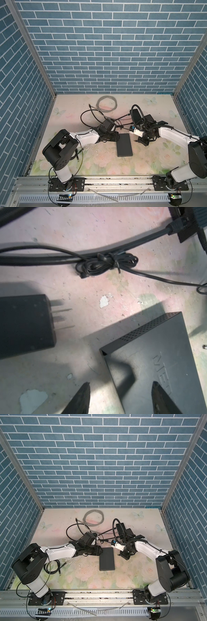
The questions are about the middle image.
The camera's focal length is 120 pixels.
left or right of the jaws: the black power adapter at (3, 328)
left

